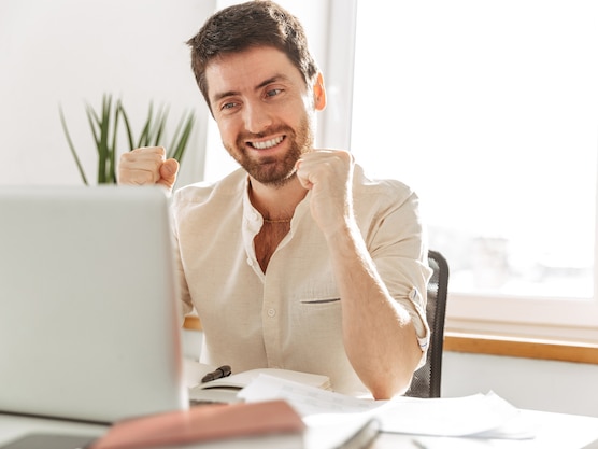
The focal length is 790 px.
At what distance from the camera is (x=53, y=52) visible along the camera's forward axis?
3.16 metres

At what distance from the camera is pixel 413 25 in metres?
2.72

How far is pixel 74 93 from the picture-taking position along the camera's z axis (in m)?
3.08

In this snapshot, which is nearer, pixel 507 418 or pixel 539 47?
pixel 507 418

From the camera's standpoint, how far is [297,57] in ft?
6.02

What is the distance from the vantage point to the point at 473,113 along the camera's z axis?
8.47 feet

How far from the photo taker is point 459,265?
256cm

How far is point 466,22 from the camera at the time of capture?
8.56 feet

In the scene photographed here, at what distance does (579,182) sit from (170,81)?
1442 mm

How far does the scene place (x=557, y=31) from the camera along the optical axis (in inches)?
97.2

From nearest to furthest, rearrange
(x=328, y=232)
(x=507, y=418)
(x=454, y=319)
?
(x=507, y=418)
(x=328, y=232)
(x=454, y=319)

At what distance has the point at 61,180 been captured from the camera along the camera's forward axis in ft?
10.1

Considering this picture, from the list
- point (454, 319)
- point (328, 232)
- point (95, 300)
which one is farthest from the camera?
point (454, 319)

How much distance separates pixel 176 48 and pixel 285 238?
4.57 ft

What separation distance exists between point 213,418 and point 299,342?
104 centimetres

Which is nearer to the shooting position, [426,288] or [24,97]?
[426,288]

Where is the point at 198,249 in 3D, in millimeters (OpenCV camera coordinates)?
(-234, 57, 1844)

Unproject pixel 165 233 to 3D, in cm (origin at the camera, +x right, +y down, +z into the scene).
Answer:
(-13, 1, 75)

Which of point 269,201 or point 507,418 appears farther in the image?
point 269,201

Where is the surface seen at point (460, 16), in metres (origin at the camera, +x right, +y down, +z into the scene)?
(0.53, -0.69, 2.62)

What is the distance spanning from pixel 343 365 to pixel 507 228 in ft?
3.52

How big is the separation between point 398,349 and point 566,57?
1.41 metres

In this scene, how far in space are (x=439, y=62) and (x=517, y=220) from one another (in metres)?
0.59
